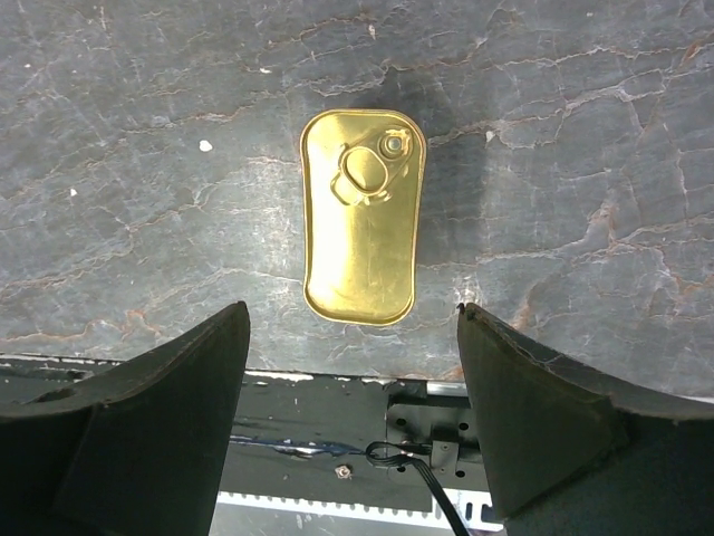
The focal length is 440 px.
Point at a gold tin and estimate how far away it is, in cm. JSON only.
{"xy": [363, 218], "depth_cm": 20.1}
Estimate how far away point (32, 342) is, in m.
0.33
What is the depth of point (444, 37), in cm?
21.3
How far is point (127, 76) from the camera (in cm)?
24.3
